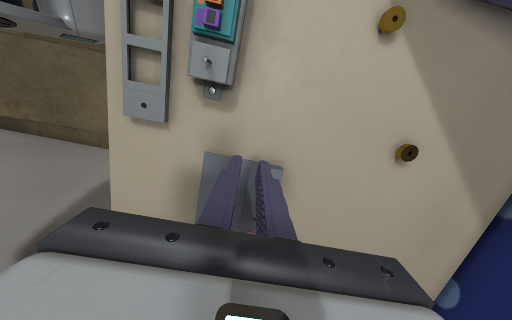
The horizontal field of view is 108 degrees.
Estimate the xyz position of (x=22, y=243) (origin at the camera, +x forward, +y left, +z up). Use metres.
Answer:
(0.469, 0.584, -0.209)

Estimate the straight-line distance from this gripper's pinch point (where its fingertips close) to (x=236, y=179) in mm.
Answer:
62

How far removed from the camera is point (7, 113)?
3.361 feet

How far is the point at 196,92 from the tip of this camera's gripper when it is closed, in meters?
0.133

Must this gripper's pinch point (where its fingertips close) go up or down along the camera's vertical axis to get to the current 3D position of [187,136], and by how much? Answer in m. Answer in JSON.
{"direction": "up", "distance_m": 0.043}

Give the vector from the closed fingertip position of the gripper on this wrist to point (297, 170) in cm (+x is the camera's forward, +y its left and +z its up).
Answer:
(8.6, -7.3, -0.8)

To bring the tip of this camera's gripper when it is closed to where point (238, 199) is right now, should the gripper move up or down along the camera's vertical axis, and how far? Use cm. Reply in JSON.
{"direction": "down", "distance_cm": 5.5}

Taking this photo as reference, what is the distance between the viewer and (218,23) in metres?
0.186

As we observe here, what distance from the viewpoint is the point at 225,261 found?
62 millimetres

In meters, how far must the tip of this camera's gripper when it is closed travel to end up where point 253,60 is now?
0.143

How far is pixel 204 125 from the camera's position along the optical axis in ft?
0.885

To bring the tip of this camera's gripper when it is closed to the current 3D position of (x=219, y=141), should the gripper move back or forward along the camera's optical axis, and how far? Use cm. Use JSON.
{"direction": "forward", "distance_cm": 7.0}

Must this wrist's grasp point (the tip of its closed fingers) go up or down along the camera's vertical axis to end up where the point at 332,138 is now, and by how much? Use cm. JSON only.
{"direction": "up", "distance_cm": 4.1}

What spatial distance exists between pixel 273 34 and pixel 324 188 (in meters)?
0.233

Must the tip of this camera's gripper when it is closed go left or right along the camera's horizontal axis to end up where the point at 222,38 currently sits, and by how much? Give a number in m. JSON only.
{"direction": "left", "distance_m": 0.028}

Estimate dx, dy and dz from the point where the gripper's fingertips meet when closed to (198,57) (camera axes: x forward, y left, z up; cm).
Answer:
(0.0, 5.6, 12.3)

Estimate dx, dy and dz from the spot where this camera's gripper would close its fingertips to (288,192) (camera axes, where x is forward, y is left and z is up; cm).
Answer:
(9.8, -6.1, -4.4)

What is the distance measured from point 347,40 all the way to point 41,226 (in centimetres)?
84.3

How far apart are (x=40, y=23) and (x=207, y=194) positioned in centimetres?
44.8

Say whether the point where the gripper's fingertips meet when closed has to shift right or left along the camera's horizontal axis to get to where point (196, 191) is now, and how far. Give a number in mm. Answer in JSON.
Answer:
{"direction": "left", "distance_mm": 88}
